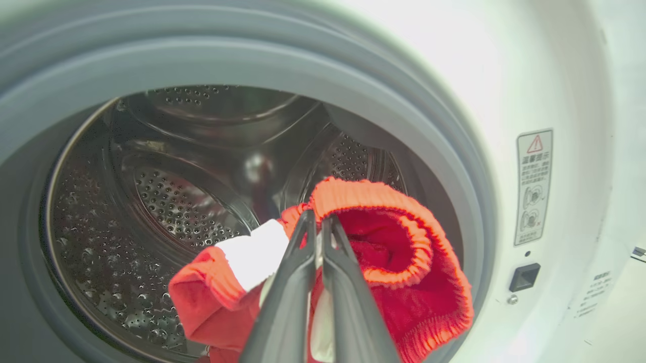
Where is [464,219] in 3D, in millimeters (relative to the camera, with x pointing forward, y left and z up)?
(115, -67, -20)

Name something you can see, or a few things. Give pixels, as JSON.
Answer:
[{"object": "clothes", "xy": [403, 282]}, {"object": "grey seal", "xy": [429, 152]}]

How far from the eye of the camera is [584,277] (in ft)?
0.470

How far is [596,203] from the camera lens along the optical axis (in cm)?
12.3

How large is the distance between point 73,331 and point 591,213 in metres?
0.354

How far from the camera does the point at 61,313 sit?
171 millimetres

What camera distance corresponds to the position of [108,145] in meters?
0.354

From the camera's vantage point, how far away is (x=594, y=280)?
0.141 meters

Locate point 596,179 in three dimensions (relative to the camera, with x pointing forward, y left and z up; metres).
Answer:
(0.118, -0.140, -0.002)

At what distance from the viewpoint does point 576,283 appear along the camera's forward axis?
0.477 ft

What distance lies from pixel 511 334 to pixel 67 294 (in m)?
0.341

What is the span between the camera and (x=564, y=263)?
0.142m

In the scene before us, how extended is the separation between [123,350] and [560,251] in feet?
1.139

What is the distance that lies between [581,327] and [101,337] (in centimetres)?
36.9

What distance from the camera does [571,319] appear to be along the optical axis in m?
0.154
